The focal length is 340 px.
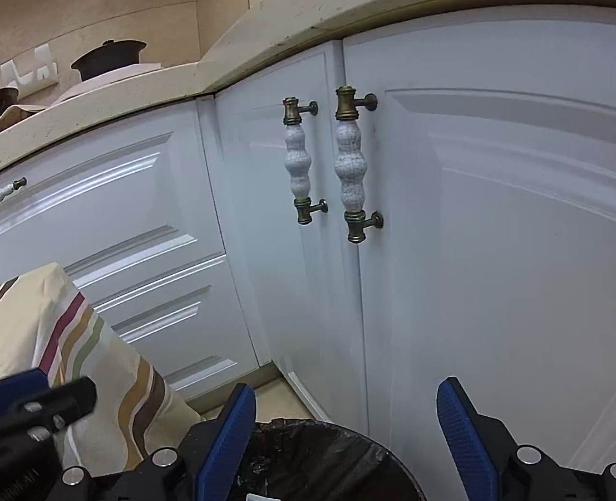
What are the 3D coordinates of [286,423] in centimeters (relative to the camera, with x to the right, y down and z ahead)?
(-2.9, 19.8, 36.0)

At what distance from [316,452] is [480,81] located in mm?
387

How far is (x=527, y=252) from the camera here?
0.155 meters

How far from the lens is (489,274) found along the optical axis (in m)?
0.184

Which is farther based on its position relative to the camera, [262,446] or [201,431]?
[262,446]

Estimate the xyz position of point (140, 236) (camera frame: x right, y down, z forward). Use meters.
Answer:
(-0.314, -0.036, 0.589)

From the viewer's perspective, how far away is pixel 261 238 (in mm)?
557

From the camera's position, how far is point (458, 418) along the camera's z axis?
0.086m

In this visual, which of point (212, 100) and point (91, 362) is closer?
point (91, 362)

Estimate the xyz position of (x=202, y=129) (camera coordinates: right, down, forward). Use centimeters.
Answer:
(-19.6, -22.6, 58.5)

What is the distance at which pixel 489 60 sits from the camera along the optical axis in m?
0.138

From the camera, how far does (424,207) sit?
219mm

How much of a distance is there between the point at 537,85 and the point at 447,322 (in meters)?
0.172

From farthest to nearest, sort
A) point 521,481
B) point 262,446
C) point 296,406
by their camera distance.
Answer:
point 296,406
point 262,446
point 521,481

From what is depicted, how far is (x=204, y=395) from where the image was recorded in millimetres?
765

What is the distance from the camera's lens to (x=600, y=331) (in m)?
0.120

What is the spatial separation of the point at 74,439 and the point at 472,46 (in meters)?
0.397

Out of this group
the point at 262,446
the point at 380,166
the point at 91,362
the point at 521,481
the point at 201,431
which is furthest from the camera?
the point at 262,446

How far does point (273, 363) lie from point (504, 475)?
0.836 metres

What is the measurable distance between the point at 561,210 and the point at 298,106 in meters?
0.226

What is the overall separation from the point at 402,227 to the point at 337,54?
0.150m

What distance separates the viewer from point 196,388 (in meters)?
0.745

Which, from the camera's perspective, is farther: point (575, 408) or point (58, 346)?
point (58, 346)
